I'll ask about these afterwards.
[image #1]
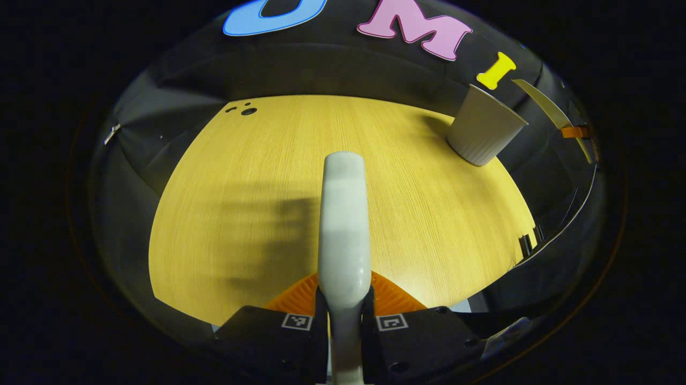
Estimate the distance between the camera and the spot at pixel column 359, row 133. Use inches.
16.8

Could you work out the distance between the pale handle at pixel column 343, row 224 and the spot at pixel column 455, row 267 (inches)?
10.7

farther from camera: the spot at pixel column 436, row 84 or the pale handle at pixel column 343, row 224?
spot at pixel column 436, row 84

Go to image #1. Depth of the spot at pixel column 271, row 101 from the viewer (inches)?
19.9

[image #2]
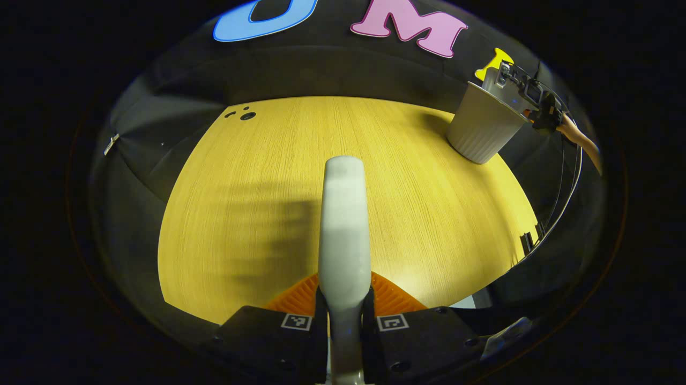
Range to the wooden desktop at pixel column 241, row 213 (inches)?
11.1

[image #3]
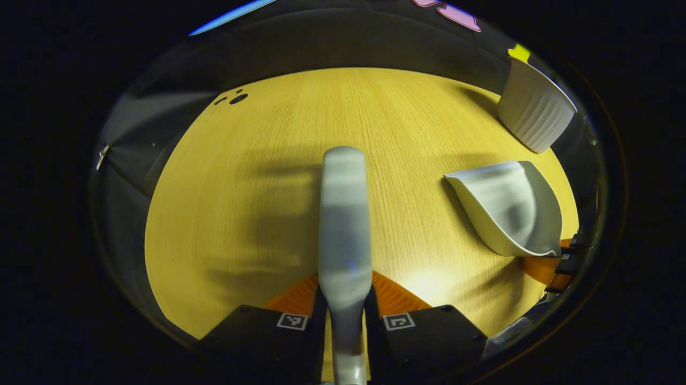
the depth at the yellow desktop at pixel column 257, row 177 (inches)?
7.8

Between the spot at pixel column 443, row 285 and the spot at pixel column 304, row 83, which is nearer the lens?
spot at pixel column 443, row 285

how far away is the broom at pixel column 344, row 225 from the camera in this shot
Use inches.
4.5

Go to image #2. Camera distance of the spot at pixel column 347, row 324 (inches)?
3.2

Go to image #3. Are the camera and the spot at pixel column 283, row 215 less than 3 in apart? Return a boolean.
false

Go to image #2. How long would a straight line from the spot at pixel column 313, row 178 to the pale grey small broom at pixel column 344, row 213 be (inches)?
9.2

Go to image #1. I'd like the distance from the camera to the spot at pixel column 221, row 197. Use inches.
10.7

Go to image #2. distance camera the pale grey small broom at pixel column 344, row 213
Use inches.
4.8

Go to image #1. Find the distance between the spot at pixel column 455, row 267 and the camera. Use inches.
9.4

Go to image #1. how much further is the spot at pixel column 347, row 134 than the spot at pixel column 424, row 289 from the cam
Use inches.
7.9

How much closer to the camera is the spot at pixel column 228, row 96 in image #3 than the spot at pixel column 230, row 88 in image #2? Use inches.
2.3

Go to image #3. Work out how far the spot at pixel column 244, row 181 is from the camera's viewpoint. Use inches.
7.7

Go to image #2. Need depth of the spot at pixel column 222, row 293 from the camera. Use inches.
7.5

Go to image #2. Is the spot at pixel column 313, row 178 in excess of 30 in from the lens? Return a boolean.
false

